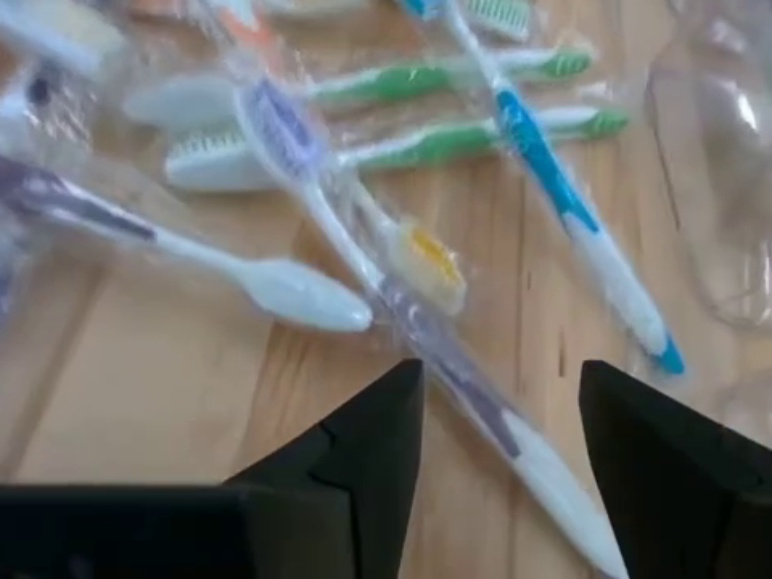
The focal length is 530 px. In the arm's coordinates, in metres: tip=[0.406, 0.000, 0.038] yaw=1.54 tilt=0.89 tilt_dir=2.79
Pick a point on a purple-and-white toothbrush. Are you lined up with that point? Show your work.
Purple-and-white toothbrush: pixel (454, 362)
Going straight down, the gripper lands at: (428, 428)
Error right in the image ≈ 0.007 m
Error up in the image ≈ 0.020 m
Image right, in the arm's axes = (cos(yaw), sin(yaw)) = (cos(1.54), sin(1.54)) = (0.031, 1.000)
Image up, in the arm's axes = (-sin(yaw), cos(yaw)) = (-1.000, 0.031)
Move = error right * image right + error up * image up = 0.007 * (0.031, 1.000) + 0.020 * (-1.000, 0.031) = (-0.020, 0.008) m
Goal = tip + move = (0.406, 0.000) + (-0.020, 0.008) = (0.386, 0.008) m
Distance to move = sqrt((-0.020)^2 + 0.008^2) = 0.022 m
Lined up (within 0.02 m)? 0.022 >= 0.02, so no
